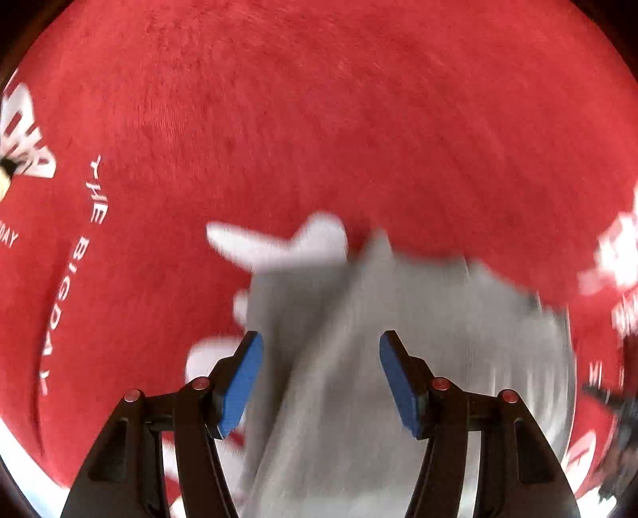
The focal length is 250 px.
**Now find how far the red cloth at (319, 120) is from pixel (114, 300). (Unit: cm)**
About 23.5 centimeters.

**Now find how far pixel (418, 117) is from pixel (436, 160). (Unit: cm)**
About 4.3 centimeters.

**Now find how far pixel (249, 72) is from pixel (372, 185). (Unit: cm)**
About 15.4 centimeters.

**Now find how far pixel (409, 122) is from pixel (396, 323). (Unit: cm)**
About 17.0 centimeters.

